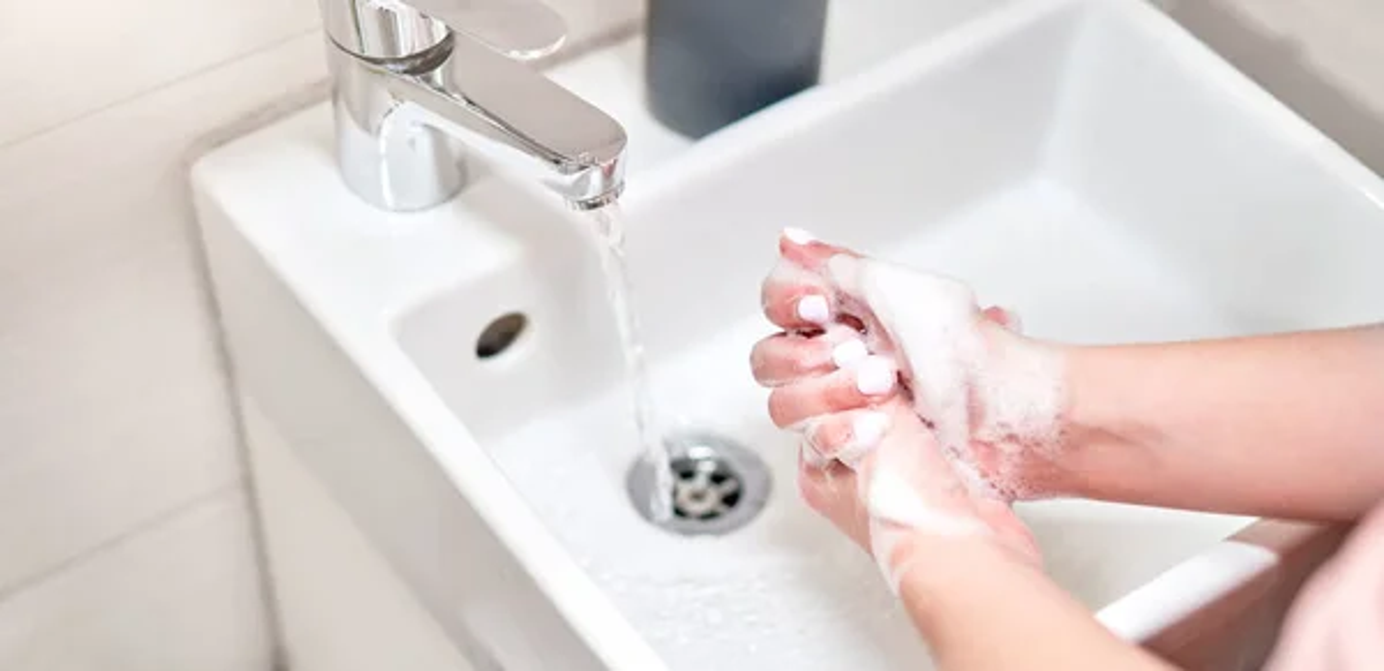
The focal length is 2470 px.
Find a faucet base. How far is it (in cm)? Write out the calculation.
Position in the image: (388, 141)
Endpoints: (328, 40), (439, 204)
Span in the image = sqrt((439 - 328)^2 + (204 - 40)^2) = 198 px
Actual span: about 8.7 cm
Distance = focal length * actual span / span in the image = 2470 * 8.7 / 198 = 108.5 cm
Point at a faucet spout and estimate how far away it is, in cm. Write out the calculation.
Position in the image: (520, 123)
Endpoints: (395, 77), (623, 176)
Span in the image = sqrt((623 - 395)^2 + (176 - 77)^2) = 249 px
Actual span: about 10.3 cm
Distance = focal length * actual span / span in the image = 2470 * 10.3 / 249 = 102.2 cm
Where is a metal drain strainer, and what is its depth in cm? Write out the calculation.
Position in the image: (704, 485)
Endpoints: (628, 487), (769, 483)
Span in the image = sqrt((769 - 628)^2 + (487 - 483)^2) = 141 px
Actual span: about 6.8 cm
Distance = focal length * actual span / span in the image = 2470 * 6.8 / 141 = 119.1 cm
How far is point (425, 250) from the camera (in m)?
1.102
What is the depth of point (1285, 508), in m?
1.019
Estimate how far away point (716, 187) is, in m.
1.154
